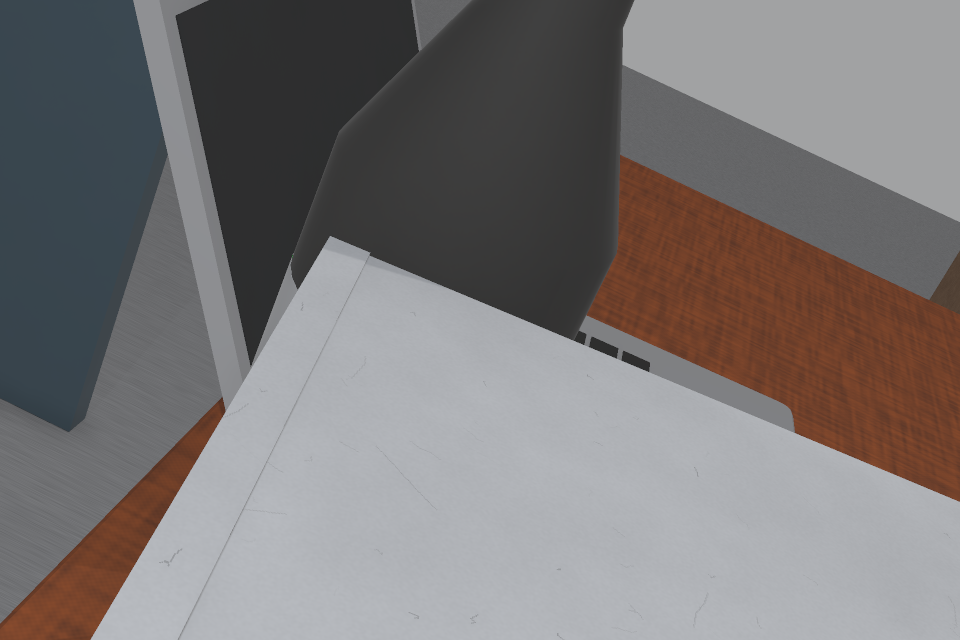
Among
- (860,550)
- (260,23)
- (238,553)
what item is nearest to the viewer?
(238,553)

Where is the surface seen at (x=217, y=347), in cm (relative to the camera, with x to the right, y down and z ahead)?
(-8.5, 0.9, 42.6)

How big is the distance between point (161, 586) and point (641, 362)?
1.816 feet

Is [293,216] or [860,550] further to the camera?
[293,216]

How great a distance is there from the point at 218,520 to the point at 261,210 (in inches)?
10.64

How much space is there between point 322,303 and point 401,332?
1.7 cm

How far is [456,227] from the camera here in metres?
0.298

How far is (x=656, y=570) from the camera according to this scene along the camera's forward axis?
0.231 m

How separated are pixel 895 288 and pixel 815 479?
827 mm

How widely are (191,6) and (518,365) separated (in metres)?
0.193

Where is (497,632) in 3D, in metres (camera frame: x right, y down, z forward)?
(0.003, 0.047, 0.199)

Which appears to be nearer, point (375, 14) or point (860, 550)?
point (860, 550)

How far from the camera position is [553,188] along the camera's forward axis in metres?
0.302

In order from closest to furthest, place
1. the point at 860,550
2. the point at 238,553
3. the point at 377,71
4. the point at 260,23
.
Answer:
the point at 238,553, the point at 860,550, the point at 260,23, the point at 377,71

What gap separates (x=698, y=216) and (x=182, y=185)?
0.677 metres

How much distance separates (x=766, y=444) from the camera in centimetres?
29.2

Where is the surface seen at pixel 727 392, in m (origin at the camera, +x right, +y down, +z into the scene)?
(0.137, 0.040, 0.729)

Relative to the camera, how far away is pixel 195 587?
18.1 cm

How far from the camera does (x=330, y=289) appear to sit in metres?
0.274

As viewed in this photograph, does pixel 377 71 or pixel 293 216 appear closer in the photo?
pixel 293 216

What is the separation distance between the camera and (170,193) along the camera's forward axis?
242.2cm

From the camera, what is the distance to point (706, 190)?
3.804m

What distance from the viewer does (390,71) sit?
2.085ft
